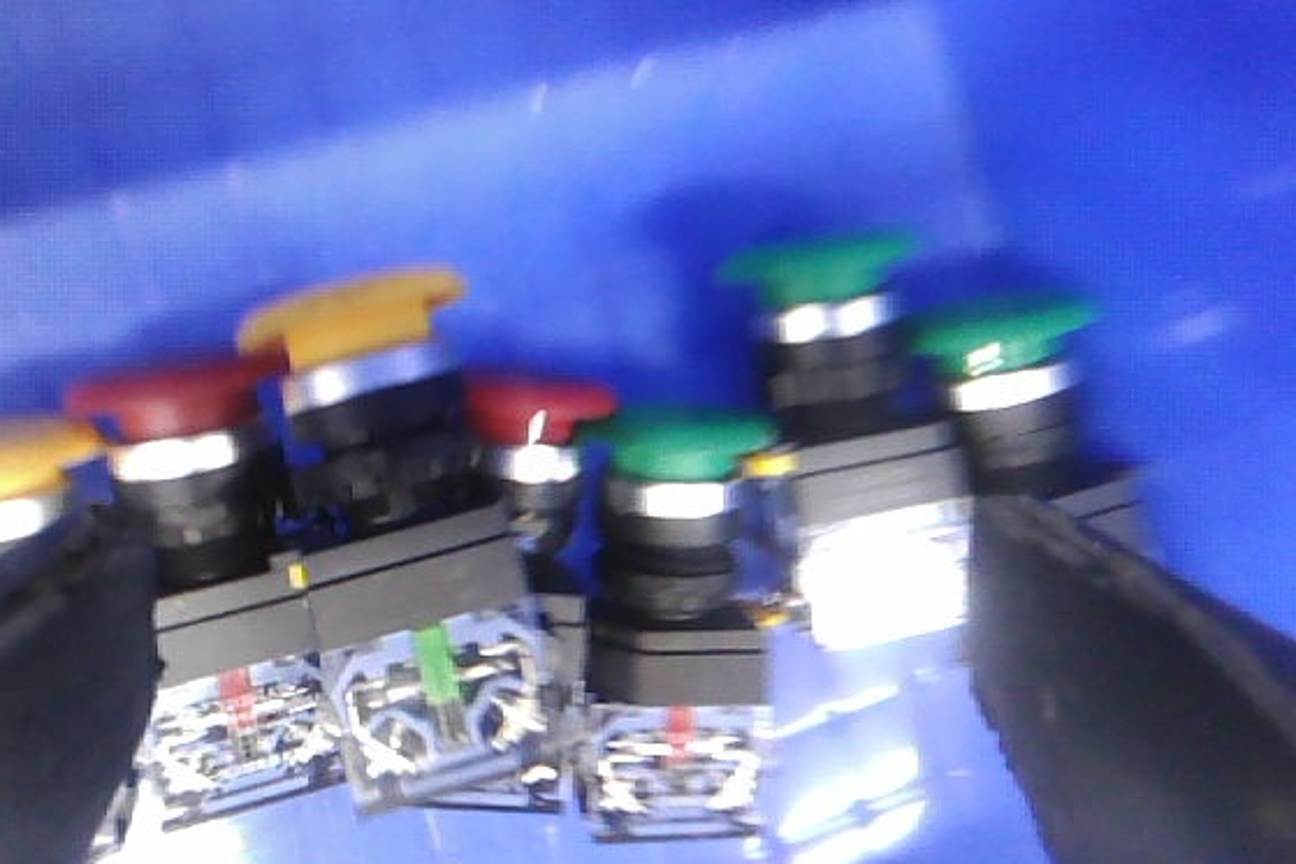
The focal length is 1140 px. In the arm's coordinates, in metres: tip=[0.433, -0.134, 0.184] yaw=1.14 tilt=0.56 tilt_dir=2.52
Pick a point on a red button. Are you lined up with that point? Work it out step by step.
Red button: pixel (515, 411)
Spot straight below the gripper: (491, 610)
Offset right in the image ~ 0.005 m
Offset up in the image ~ 0.033 m
Image right, in the arm's axes = (cos(yaw), sin(yaw)) = (cos(1.14), sin(1.14)) = (0.418, 0.909)
Image up, in the arm's axes = (-sin(yaw), cos(yaw)) = (-0.909, 0.418)
Move = offset right * image right + offset up * image up = 0.005 * (0.418, 0.909) + 0.033 * (-0.909, 0.418) = (-0.028, 0.018) m
Target = tip + move = (0.433, -0.134) + (-0.028, 0.018) = (0.405, -0.116) m
Distance to move = sqrt((-0.028)**2 + 0.018**2) = 0.033 m
Lined up (within 0.02 m)? 0.033 >= 0.02, so no
